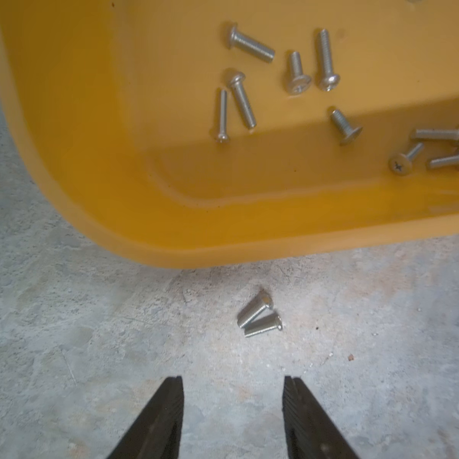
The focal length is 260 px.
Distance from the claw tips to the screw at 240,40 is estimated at 5.5 inches.
